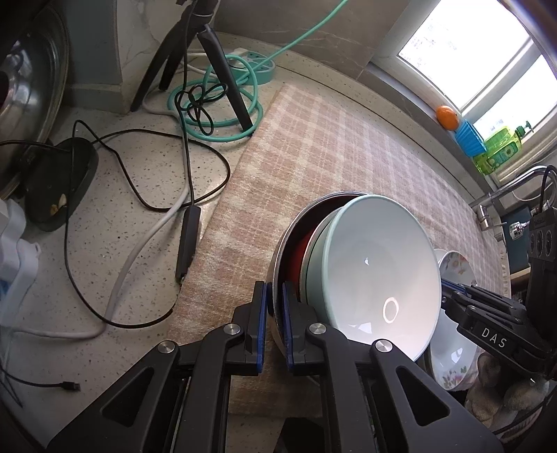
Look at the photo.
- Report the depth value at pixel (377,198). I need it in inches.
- 4.9 inches
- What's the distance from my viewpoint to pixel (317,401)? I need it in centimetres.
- 15.5 centimetres
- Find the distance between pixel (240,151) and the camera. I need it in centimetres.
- 25.8 centimetres
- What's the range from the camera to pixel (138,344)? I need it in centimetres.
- 15.0 centimetres
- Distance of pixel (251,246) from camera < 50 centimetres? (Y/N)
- Y
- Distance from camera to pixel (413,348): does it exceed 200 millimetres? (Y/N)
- N
